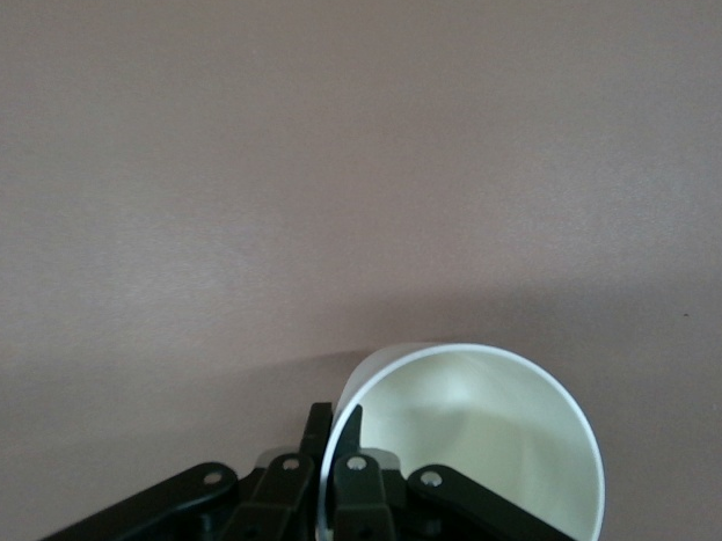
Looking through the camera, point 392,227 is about 22.8 centimetres away.
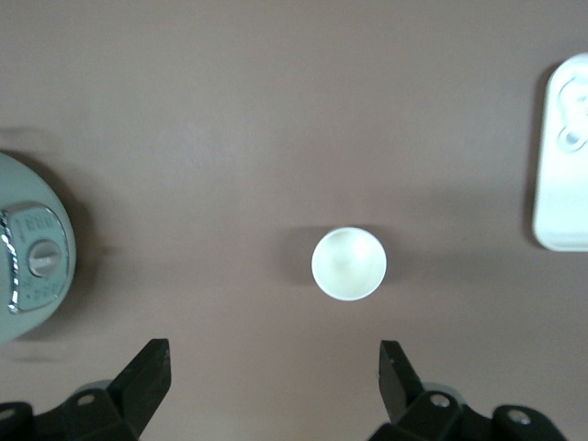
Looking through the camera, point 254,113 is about 43.5 centimetres away.
